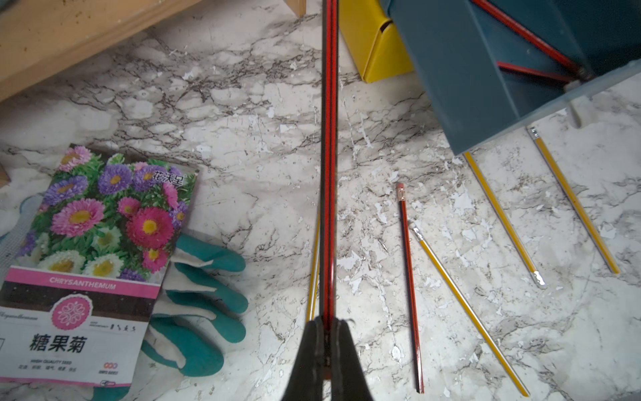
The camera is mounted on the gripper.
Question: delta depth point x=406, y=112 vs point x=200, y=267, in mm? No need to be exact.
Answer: 76 mm

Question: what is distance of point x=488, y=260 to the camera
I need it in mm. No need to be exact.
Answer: 242 mm

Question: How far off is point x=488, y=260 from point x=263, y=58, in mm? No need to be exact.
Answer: 334 mm

